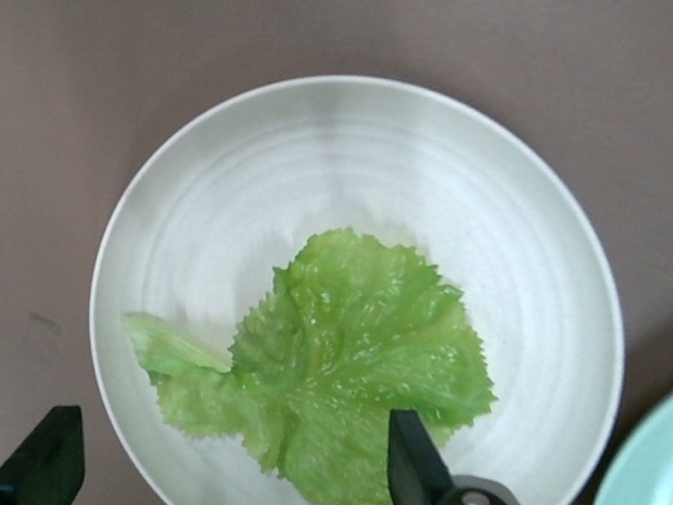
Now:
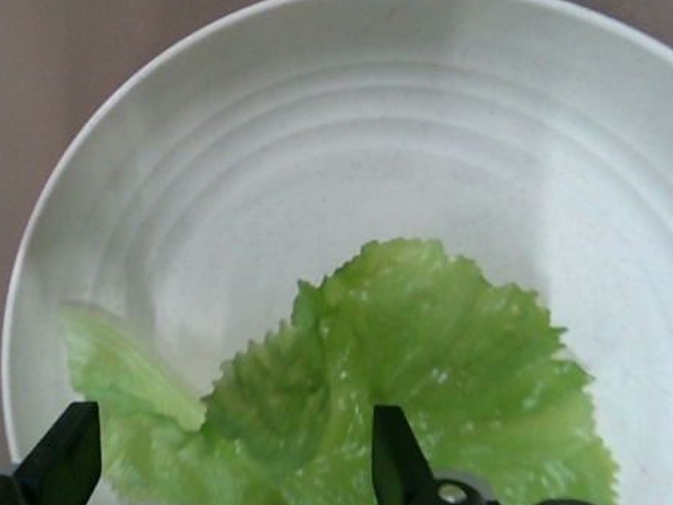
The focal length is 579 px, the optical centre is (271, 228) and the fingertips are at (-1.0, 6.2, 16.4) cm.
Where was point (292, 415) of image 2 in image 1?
[284, 349]
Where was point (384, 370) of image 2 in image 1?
[336, 311]
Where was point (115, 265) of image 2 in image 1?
[153, 283]
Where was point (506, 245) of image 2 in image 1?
[397, 221]
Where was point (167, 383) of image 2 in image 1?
[202, 352]
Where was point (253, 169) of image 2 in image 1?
[232, 202]
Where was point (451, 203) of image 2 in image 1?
[359, 201]
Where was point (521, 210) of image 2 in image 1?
[401, 198]
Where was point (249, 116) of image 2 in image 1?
[224, 170]
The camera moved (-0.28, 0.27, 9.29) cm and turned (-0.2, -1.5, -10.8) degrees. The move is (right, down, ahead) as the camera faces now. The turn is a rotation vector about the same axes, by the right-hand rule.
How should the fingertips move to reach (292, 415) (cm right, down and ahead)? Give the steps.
Same point in image 1: (284, 349)
Lens distortion: small
With the camera's turn undone = (284, 349) rotated by (0.2, 1.5, 10.8) degrees = (276, 349)
Shift in y = 349 - 415 = -66 px
Pixels from centre = 349 - 228 = 121 px
Depth = (focal length * move down - pixels from centre * move ahead) / shift = (579 * 0.27 - 121 * 9.29) / (-66) = (156.33 - 1124.09) / (-66) = -967.76 / (-66) = 14.7 cm
Right of the camera = (x - centre x) * depth / focal length = (292 - 271) * 14.7 / 579 = 0.5 cm
Down from the camera = (y - centre y) * depth / focal length = (415 - 228) * 14.7 / 579 = 4.7 cm
From the fingertips = (right, down, depth) - fingertips = (0.5, 4.7, 14.7) - (-1.0, 6.2, 16.4) = (1.5, -1.5, -1.7) cm
Between the fingers? maybe
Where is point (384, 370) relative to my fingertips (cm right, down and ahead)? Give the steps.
Same point in image 1: (336, 311)
Lens distortion: small
With the camera's turn undone = (336, 311) rotated by (0.2, 1.5, 10.8) degrees = (335, 321)
Shift in x = 335 - 384 = -49 px
Pixels from centre = 335 - 271 = 64 px
Depth = (focal length * move right - pixels from centre * move ahead) / shift = (579 * (-0.28) - 64 * 9.29) / (-49) = (-162.12 - 594.56) / (-49) = -756.68 / (-49) = 15.4 cm
Right of the camera = (x - centre x) * depth / focal length = (384 - 271) * 15.4 / 579 = 3.0 cm
Down from the camera = (y - centre y) * depth / focal length = (370 - 228) * 15.4 / 579 = 3.8 cm
From the fingertips = (right, down, depth) - fingertips = (3.0, 3.8, 15.4) - (-1.0, 6.2, 16.4) = (4.0, -2.4, -1.0) cm
Between the fingers? no
